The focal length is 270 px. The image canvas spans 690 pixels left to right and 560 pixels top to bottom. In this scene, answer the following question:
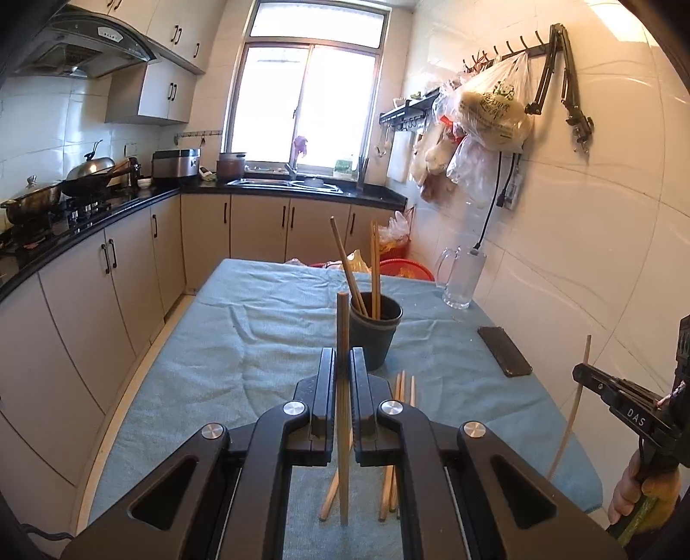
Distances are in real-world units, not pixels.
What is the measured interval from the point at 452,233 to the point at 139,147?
2.17 m

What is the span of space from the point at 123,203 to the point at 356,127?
5.829 feet

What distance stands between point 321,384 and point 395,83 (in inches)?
91.14

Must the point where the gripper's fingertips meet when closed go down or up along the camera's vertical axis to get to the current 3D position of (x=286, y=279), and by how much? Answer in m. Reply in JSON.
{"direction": "up", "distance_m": 0.053}

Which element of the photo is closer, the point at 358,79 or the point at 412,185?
the point at 412,185

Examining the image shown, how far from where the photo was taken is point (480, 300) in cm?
82.8

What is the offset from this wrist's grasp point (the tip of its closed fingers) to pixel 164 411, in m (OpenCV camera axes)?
(-0.227, 0.123, 0.122)

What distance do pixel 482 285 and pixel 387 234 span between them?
2.333 feet

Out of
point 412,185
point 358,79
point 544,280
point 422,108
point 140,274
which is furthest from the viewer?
point 358,79

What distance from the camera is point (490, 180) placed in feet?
2.42

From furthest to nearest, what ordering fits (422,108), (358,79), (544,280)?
1. (358,79)
2. (422,108)
3. (544,280)

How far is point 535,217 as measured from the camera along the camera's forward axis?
58.0cm

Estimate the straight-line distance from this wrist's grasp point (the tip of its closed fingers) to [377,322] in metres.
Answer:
0.23

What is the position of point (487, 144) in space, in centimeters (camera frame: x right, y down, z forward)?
(43.4, -43.2, 63.0)

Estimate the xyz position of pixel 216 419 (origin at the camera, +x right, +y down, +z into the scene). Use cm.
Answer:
(-15.7, 16.4, 27.0)

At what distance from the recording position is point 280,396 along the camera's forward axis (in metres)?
0.33

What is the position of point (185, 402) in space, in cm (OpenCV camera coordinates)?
(-20.6, 15.1, 27.7)

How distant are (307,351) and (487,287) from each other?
2.197 ft

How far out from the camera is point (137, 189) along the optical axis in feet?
4.05

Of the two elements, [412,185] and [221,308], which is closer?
[221,308]

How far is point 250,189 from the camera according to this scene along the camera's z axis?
143.8 centimetres

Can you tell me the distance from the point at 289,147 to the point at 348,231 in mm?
966

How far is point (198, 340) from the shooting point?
387 millimetres

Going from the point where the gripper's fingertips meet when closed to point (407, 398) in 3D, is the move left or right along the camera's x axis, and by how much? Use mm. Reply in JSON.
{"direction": "right", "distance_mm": 97}

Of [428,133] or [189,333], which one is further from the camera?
[428,133]

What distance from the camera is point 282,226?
157.0 cm

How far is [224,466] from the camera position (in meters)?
0.05
